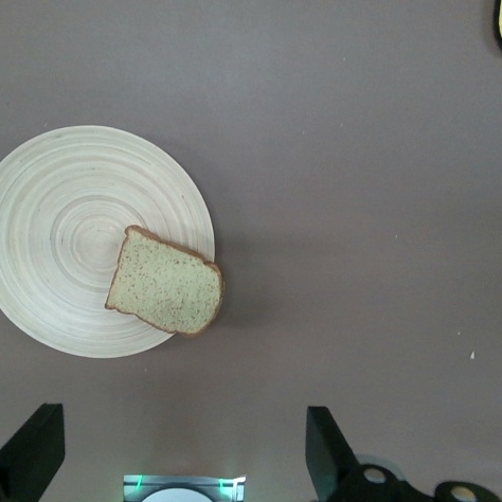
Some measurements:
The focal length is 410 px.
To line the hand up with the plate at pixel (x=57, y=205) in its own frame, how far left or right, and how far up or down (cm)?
Aligning the claw with the plate at pixel (x=57, y=205) in the end effector's frame takes 18.7 centimetres to the left and 9.8 centimetres up.
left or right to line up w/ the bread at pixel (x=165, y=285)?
The bread at pixel (x=165, y=285) lies to the gripper's left.
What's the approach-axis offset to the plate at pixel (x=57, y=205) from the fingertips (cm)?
The along-axis distance from the fingertips to the plate at pixel (x=57, y=205) works out to 36.5 centimetres.
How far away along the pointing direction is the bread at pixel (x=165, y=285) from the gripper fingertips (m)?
The fingertips would draw level with the bread at pixel (x=165, y=285) after a forward move of 0.351 metres.
